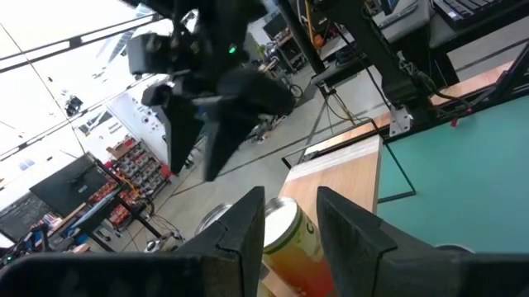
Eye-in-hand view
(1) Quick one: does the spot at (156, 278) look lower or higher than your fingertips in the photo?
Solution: lower
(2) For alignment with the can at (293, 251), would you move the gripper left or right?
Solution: right
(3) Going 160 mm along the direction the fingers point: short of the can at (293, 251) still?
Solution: no
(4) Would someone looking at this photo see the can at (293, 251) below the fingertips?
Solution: yes
